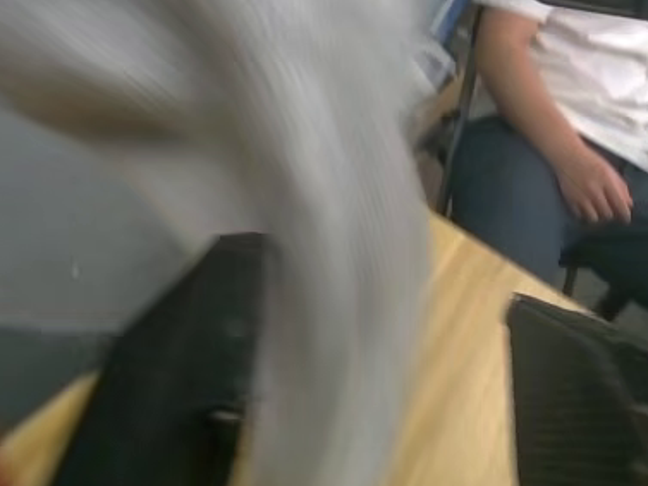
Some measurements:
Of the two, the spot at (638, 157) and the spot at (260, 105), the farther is the spot at (638, 157).
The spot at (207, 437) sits 2.4 inches from the camera.
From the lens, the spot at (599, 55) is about 38.7 inches away.
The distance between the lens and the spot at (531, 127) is 36.9 inches.
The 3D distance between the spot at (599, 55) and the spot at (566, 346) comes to 40.1 inches.
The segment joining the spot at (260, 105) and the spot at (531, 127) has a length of 35.7 inches.
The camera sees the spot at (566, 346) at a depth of 3.2 inches.
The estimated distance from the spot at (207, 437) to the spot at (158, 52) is 2.2 inches.
